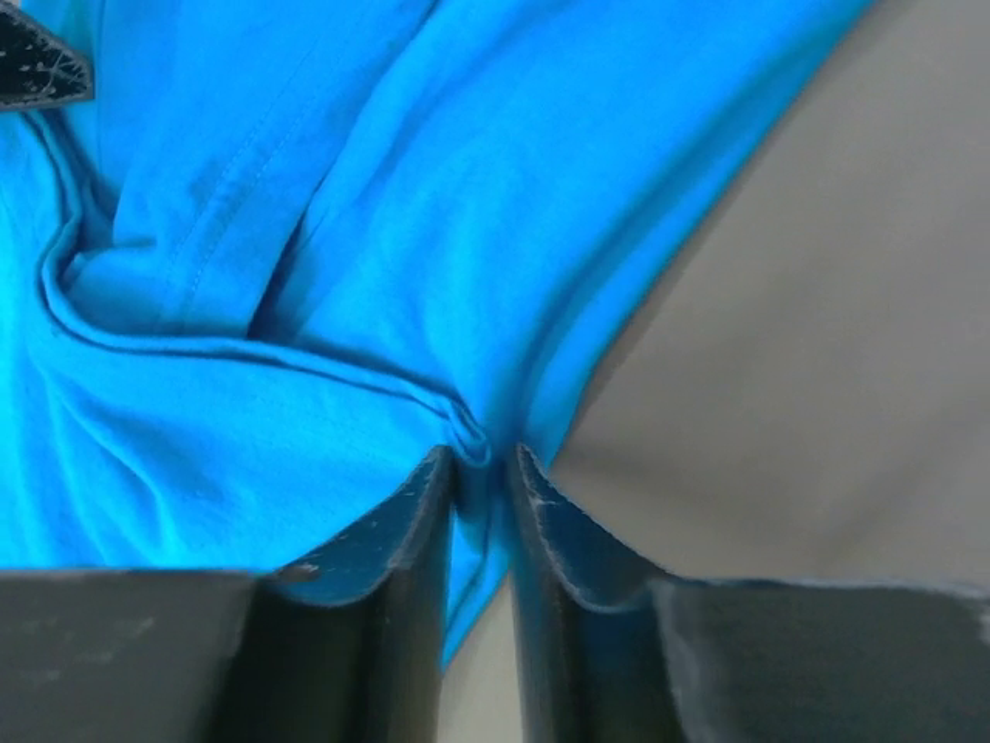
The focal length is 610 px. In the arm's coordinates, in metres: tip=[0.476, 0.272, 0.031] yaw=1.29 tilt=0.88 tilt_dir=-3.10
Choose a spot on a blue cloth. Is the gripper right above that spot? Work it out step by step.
Blue cloth: at (331, 240)
Spot straight below the gripper: (479, 458)
Error right in the image: about -0.040 m
Error up in the image: about 0.054 m
Image right, in the arm's axes = (cos(yaw), sin(yaw)) = (cos(1.29), sin(1.29)) = (0.277, 0.961)
Image up, in the arm's axes = (-sin(yaw), cos(yaw)) = (-0.961, 0.277)
Move = error right * image right + error up * image up = -0.040 * (0.277, 0.961) + 0.054 * (-0.961, 0.277) = (-0.063, -0.023) m
New position = tip + move = (0.476, 0.272) + (-0.063, -0.023) = (0.413, 0.249) m
Length of the move = sqrt((-0.063)^2 + (-0.023)^2) = 0.067 m
Lined up (within 0.02 m)? 0.067 >= 0.02, so no
